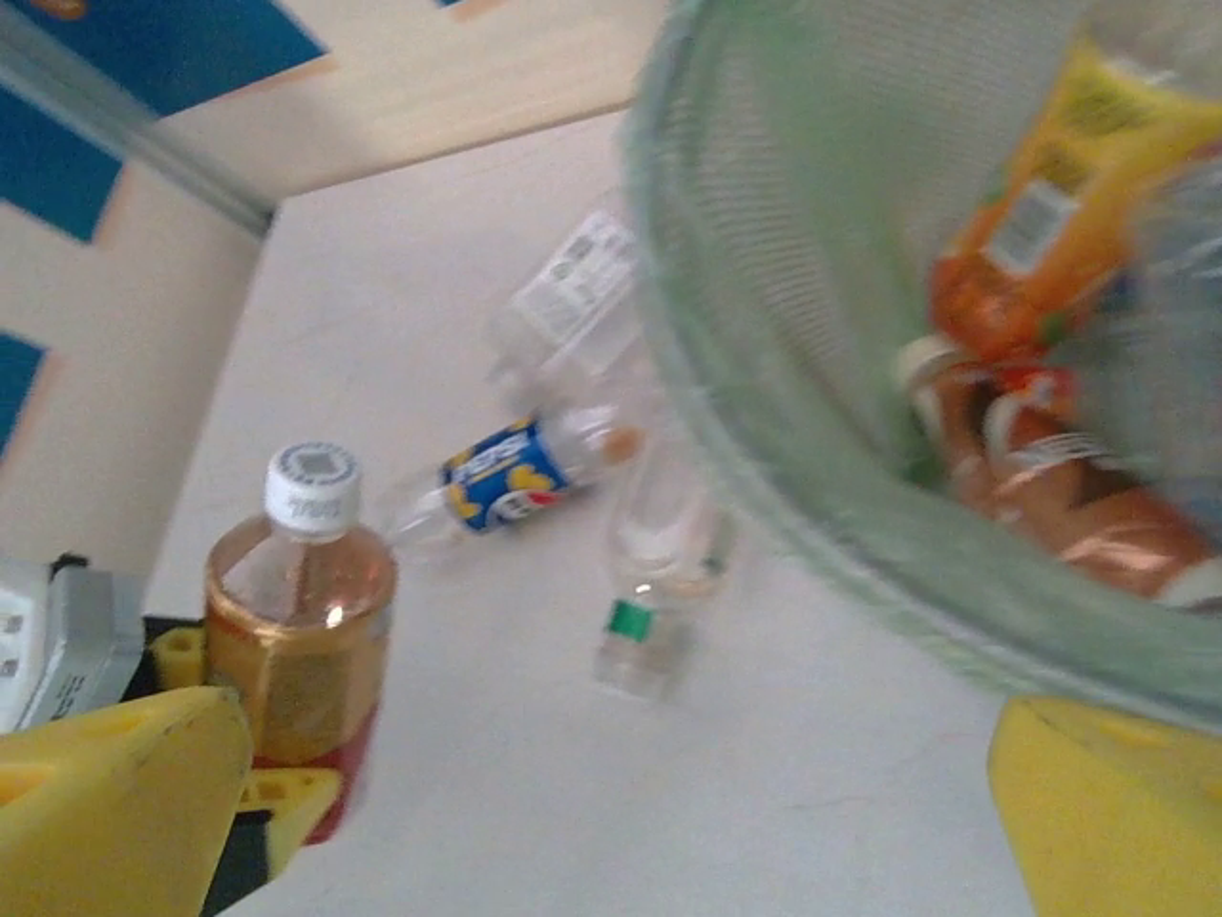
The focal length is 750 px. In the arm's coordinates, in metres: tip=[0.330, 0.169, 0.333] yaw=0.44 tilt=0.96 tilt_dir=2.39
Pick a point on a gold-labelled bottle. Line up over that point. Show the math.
Gold-labelled bottle: pixel (298, 583)
Where the gripper would land: (921, 763)
Error right in the image ~ -0.165 m
Error up in the image ~ 0.052 m
Image right, in the arm's axes = (cos(yaw), sin(yaw)) = (cos(0.44), sin(0.44)) = (0.905, 0.426)
Image up, in the arm's axes = (-sin(yaw), cos(yaw)) = (-0.426, 0.905)
Move = error right * image right + error up * image up = -0.165 * (0.905, 0.426) + 0.052 * (-0.426, 0.905) = (-0.171, -0.023) m
Target = tip + move = (0.330, 0.169) + (-0.171, -0.023) = (0.159, 0.146) m
Length of the move = sqrt((-0.171)**2 + (-0.023)**2) = 0.173 m
Lined up before the move (within 0.02 m)? 0.173 >= 0.02, so no
